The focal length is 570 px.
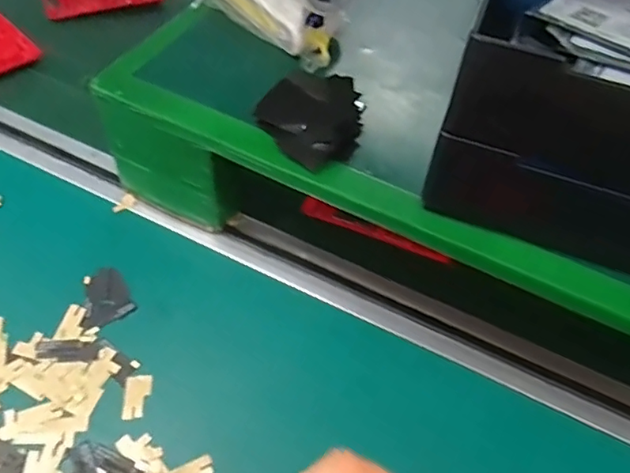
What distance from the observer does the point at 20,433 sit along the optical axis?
1.110 feet

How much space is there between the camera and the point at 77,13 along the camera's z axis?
0.596 m

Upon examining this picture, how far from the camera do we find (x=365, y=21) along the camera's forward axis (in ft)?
1.528

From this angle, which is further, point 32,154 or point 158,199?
point 32,154

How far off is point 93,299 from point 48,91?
11.64 inches

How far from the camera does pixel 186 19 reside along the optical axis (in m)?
0.424

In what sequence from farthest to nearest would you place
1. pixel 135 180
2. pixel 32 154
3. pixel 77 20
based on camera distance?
pixel 77 20 > pixel 32 154 > pixel 135 180

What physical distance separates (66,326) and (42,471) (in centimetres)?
9.3

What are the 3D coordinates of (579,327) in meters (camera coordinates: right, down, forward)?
(0.262, 0.090, 0.565)

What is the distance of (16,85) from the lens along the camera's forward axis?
55.4cm

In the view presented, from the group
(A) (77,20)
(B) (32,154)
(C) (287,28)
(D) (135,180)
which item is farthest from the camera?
(A) (77,20)

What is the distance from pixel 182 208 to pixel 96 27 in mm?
304

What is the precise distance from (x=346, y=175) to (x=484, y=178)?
0.081 metres

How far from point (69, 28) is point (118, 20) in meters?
0.052

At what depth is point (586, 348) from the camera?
1.841ft

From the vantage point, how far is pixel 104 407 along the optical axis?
0.351 m

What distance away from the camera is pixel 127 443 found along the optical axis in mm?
340

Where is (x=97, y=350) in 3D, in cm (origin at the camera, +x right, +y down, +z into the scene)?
(-14.1, 7.4, 37.1)

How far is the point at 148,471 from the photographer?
0.330 m

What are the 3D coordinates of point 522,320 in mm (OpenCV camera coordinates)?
(213, 87, 587)

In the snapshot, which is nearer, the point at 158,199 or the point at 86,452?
the point at 86,452

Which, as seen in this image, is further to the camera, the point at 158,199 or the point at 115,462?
the point at 158,199

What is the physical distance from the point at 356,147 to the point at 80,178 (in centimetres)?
24.3
